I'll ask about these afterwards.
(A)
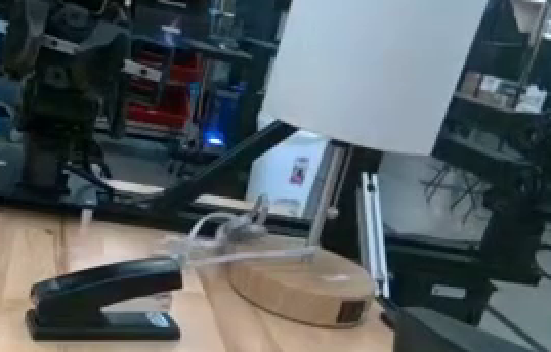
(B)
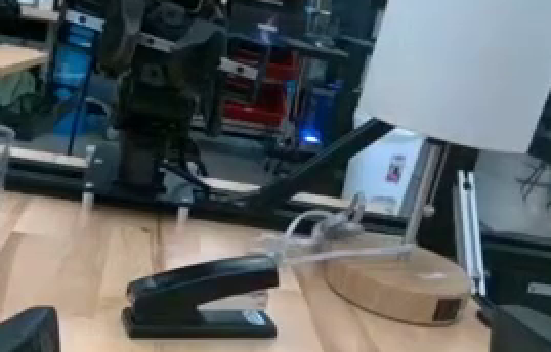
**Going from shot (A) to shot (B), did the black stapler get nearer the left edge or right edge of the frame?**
Right edge.

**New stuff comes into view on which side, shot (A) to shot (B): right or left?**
Left.

